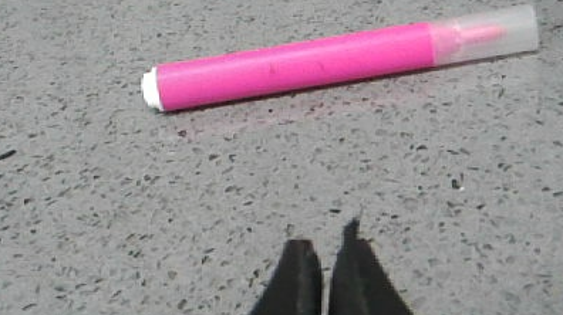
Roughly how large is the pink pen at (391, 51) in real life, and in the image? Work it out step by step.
Real span ≈ 13.2 cm
Edges: (143, 92), (538, 27)
Span in pixels = √((538 - 143)² + (92 - 27)²) = 400 px
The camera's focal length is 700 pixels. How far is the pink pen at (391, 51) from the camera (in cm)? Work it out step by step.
Distance from the camera = focal length × real span / span in pixels = 700 × 13.2 / 400 = 23.1 cm
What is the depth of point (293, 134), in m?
0.219
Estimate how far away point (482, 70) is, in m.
0.232
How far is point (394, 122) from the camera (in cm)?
21.6
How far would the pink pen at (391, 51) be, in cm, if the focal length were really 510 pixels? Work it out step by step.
Distance from the camera = focal length × real span / span in pixels = 510 × 13.2 / 400 = 16.8 cm
